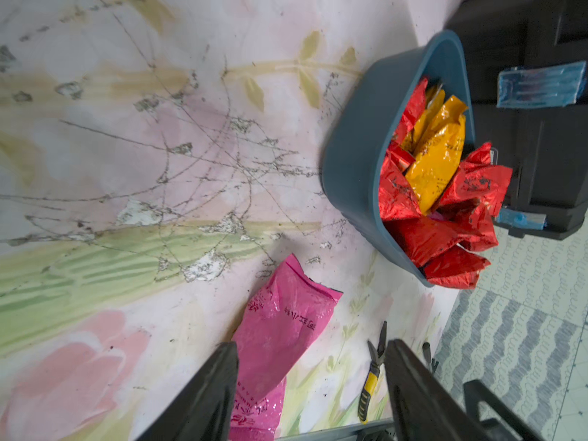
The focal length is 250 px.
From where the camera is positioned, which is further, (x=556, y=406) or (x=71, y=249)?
(x=556, y=406)

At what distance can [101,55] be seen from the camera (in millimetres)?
115

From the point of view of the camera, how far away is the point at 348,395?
36.7 centimetres

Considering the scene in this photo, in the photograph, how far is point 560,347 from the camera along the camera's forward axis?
1.916 feet

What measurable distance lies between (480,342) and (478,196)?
0.65m

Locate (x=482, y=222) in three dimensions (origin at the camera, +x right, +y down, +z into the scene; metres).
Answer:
(0.214, 0.002, 0.265)

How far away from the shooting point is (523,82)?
257mm

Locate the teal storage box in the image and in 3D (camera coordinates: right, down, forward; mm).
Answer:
[352, 160], at (44, -42, 179)

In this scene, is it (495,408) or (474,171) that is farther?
(474,171)

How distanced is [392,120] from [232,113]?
0.10 metres

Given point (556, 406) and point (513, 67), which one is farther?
point (556, 406)

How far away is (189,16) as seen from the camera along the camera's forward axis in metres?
0.13

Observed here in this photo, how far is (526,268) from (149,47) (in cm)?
97.8

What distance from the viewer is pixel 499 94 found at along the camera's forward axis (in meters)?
0.28

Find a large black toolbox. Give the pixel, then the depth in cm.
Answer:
(555, 115), 26.5 cm

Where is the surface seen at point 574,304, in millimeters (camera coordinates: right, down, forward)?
(740, 208, 601)

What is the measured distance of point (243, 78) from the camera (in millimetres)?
156

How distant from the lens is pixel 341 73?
206mm

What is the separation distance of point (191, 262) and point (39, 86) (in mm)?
103
